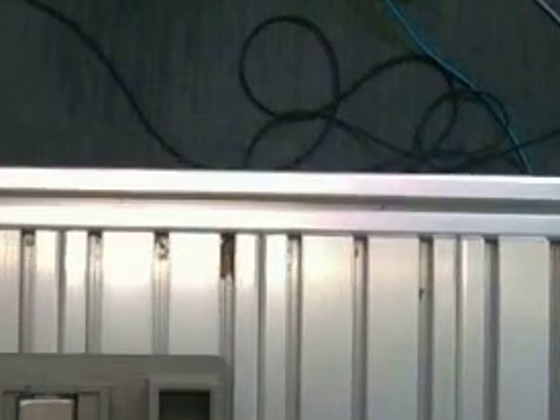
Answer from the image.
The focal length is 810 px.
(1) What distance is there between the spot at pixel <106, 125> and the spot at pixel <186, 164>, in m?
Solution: 0.15 m
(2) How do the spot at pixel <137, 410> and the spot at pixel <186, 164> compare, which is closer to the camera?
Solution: the spot at pixel <137, 410>
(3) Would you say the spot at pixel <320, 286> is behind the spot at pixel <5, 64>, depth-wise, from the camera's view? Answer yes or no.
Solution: no
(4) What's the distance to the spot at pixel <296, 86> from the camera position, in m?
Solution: 1.39 m
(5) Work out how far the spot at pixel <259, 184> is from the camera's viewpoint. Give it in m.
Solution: 0.50 m
